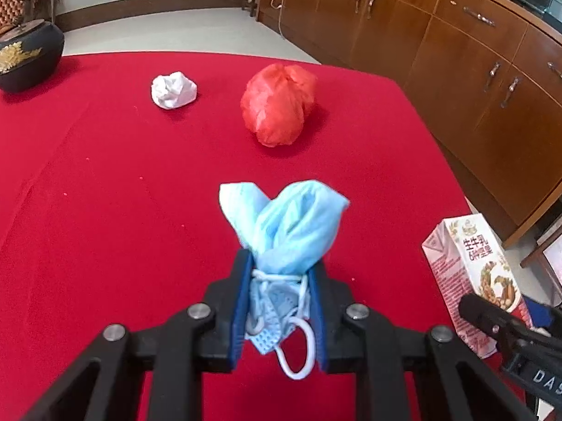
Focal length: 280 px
Question: To approach the white paper wad at (174, 90) from the side away from the crumpled blue face mask at (290, 228), do I come in from the right or left, in the camera view?
Answer: left

Question: Would the crumpled blue face mask at (290, 228) need a longer hook than the white paper wad at (174, 90) to pull it in to the camera?
Answer: no

Question: If the white paper wad at (174, 90) were nudged slightly leftward in the image, would it get farther sideways from the crumpled blue face mask at (290, 228)?
Answer: yes

